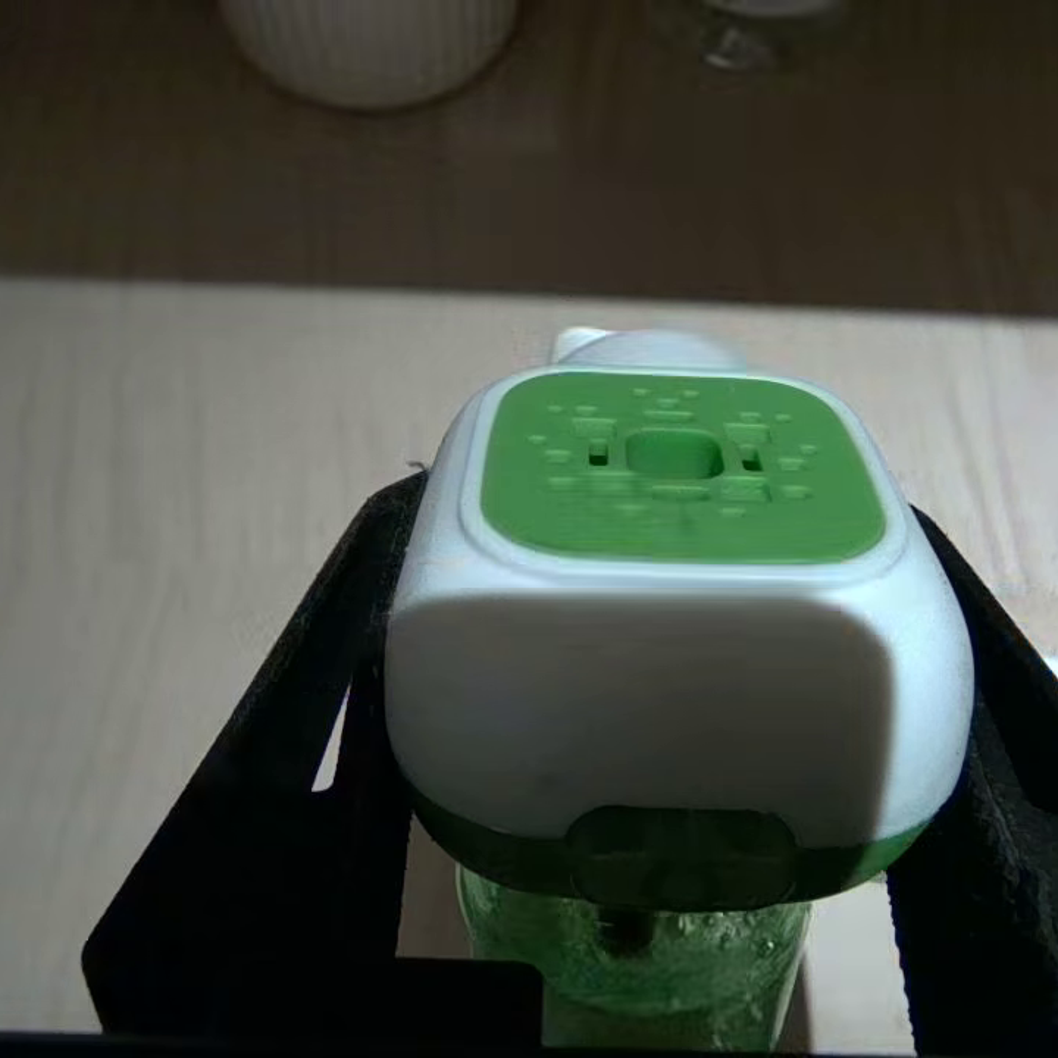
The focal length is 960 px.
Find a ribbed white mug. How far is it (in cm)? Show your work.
Position in the image: (359, 53)
Edges: (246, 54), (495, 54)
Size in pixels = 495 - 246 = 249 px
Actual size ≈ 7.1 cm
Distance from the camera = focal length × actual size / size in pixels = 960 × 7.1 / 249 = 27.4 cm
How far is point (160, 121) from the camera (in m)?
0.28
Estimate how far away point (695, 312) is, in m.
0.26
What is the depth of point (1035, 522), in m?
0.25
